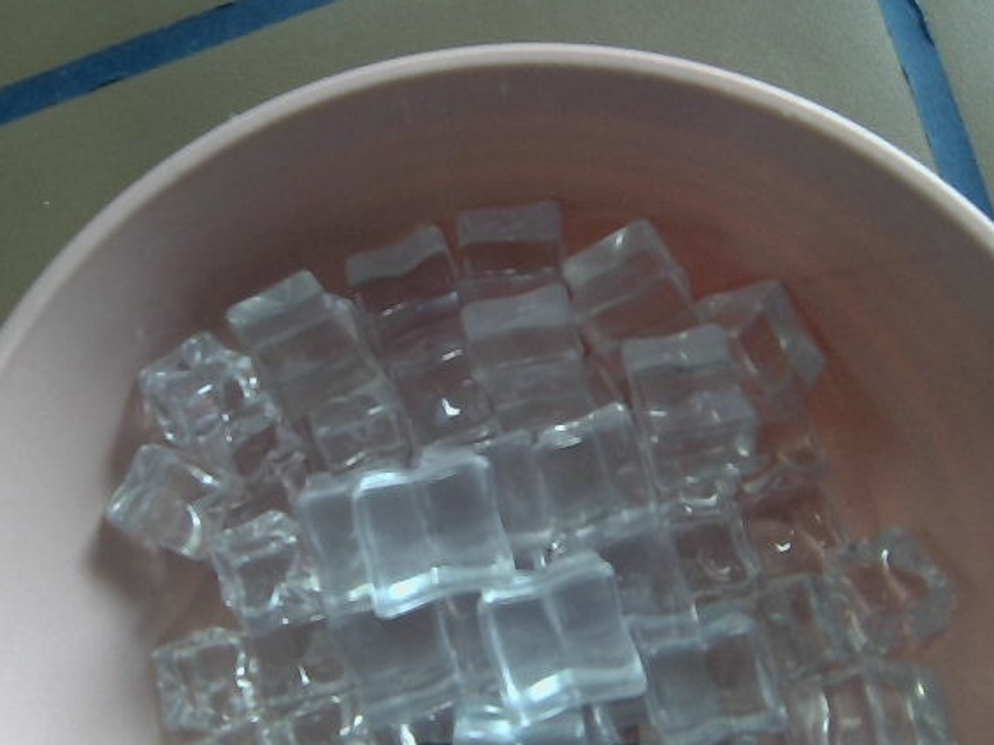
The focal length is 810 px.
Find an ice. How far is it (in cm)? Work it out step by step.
Position in the image: (559, 647)
Opposite edges: (539, 572), (578, 706)
Apparent size = sqrt((578 - 539)**2 + (706 - 572)**2) = 140 px
True size ~ 2.5 cm
Depth = focal length * true size / apparent size = 810 * 2.5 / 140 = 14.5 cm
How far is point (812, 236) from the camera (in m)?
0.148
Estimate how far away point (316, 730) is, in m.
0.174
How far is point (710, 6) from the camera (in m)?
0.218
